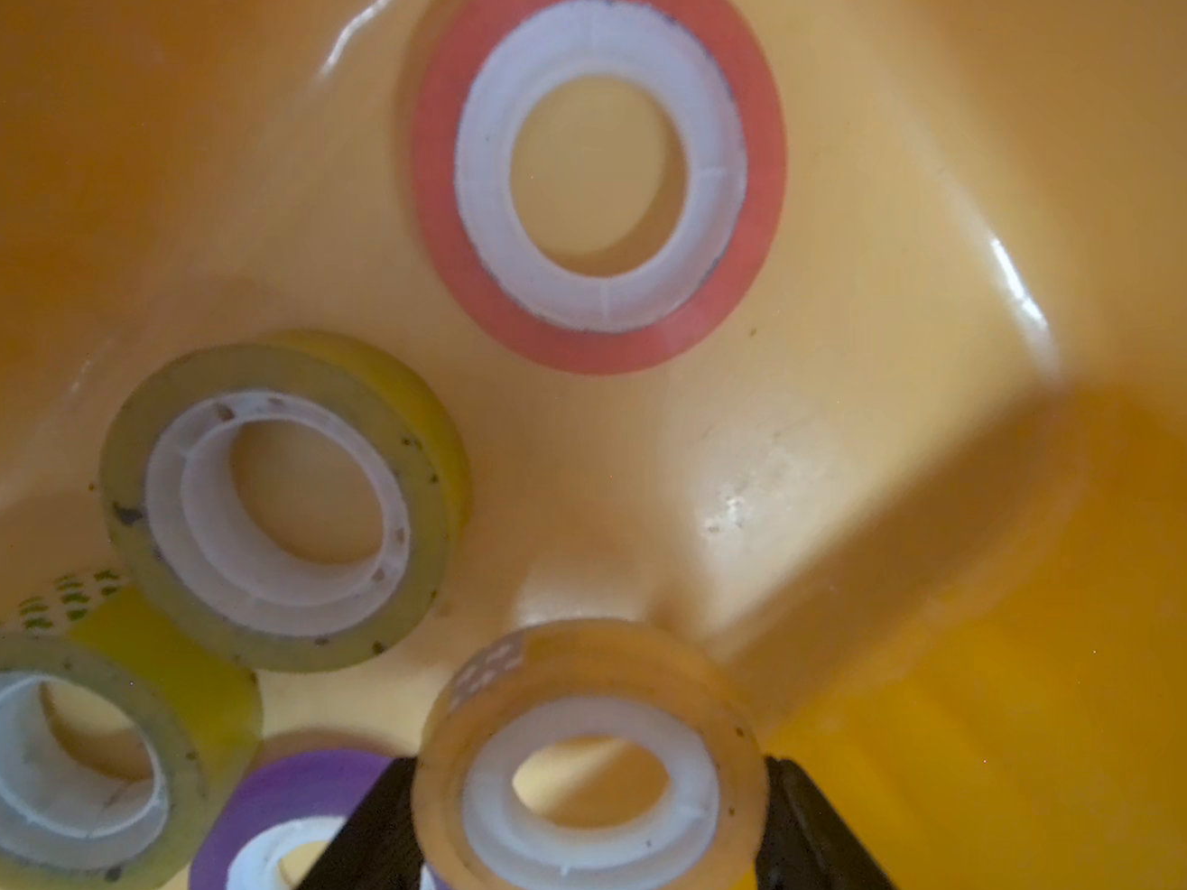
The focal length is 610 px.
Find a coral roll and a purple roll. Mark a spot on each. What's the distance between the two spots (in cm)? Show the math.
Coral roll: at (598, 155), depth: about 9.3 cm
Purple roll: at (271, 820), depth: about 11.1 cm
Difference in the image plane: about 12.2 cm
Depth difference = 11.1 - 9.3 = 1.8 cm
Straight-line distance = sqrt(difference in the image plane^2 + depth difference^2) = sqrt(12.2^2 + 1.8^2) = 12.3 cm
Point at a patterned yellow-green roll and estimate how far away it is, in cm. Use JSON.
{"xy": [75, 764], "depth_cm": 11.1}
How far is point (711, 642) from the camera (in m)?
0.118
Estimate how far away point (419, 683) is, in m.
0.116
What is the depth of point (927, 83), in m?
0.092
